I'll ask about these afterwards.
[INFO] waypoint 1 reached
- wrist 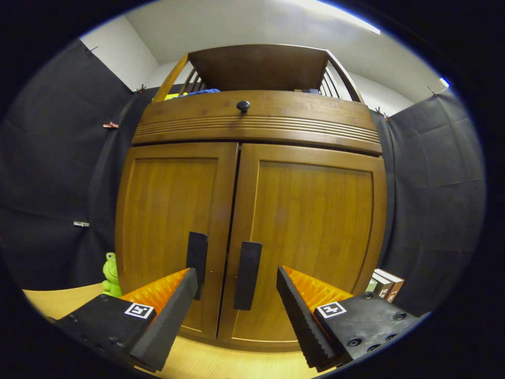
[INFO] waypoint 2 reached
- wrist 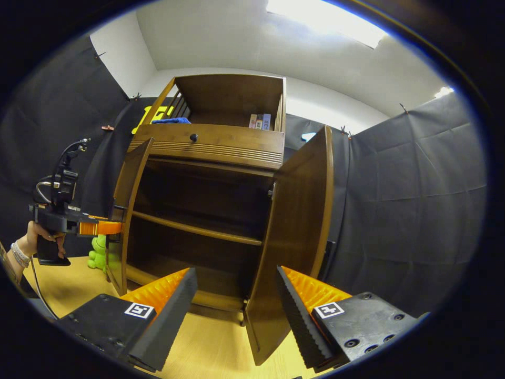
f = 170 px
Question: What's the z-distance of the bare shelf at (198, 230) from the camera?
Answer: 44.1cm

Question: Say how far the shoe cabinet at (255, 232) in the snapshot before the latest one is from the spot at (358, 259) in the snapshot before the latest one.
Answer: 19.9cm

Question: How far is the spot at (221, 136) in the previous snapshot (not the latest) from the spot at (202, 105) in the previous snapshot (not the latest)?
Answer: 11.9cm

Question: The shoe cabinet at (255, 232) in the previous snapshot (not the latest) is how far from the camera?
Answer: 26.4cm

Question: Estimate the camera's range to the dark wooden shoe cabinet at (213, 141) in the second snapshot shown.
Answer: 50.9cm

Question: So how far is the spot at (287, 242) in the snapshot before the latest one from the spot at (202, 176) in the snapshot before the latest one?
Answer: 19.5cm

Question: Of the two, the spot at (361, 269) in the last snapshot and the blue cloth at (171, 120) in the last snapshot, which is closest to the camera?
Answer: the blue cloth at (171, 120) in the last snapshot

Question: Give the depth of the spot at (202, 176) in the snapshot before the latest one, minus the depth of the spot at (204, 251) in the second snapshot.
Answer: -48.1cm

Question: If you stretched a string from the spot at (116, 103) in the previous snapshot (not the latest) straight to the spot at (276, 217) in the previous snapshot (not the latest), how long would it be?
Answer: 126.8cm

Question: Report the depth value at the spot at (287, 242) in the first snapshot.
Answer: 25.6cm

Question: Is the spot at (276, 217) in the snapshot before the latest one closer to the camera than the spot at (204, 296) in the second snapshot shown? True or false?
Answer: true

